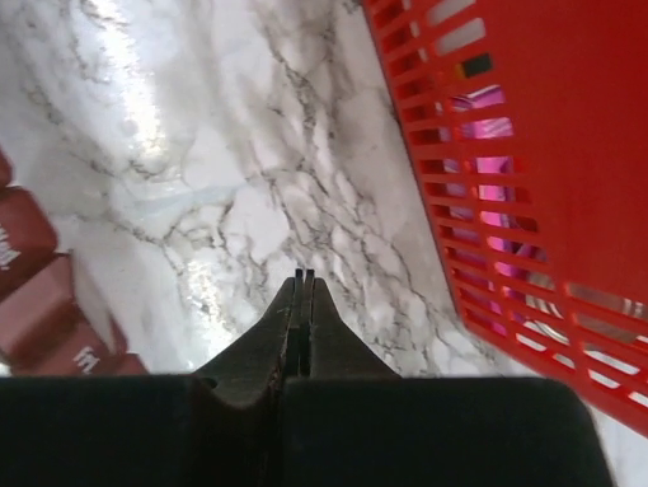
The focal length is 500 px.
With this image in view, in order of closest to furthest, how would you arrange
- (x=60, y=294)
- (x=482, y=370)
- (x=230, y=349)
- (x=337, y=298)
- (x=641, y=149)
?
(x=230, y=349) < (x=641, y=149) < (x=60, y=294) < (x=337, y=298) < (x=482, y=370)

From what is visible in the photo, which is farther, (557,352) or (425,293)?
(425,293)

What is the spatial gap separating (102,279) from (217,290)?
61mm

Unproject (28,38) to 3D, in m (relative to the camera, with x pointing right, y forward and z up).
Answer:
(-0.144, 0.238, 0.100)

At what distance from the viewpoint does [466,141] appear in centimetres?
25.2

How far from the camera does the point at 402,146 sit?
1.063 feet

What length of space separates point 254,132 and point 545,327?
0.627 ft

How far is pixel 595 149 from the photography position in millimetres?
180

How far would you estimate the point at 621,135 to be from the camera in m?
0.168

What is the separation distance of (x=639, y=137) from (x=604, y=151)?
0.016 m

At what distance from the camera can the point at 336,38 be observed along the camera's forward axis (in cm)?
30.0

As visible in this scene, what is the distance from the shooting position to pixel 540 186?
8.45 inches

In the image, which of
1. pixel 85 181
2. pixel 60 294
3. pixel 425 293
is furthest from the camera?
pixel 425 293

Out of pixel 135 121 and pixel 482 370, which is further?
pixel 482 370

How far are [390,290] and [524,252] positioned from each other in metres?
0.101

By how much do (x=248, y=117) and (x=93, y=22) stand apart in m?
0.092

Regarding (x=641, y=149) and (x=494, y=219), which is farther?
(x=494, y=219)

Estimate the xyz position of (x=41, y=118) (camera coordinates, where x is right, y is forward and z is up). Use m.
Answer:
(-0.140, 0.243, 0.062)

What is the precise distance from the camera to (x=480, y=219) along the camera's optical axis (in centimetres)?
26.8

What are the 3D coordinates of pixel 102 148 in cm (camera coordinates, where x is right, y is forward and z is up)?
(-11.4, 25.5, 4.9)

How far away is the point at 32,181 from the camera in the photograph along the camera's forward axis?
0.800ft

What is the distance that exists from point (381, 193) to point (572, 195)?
0.449 feet

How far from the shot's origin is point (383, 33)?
0.284 m
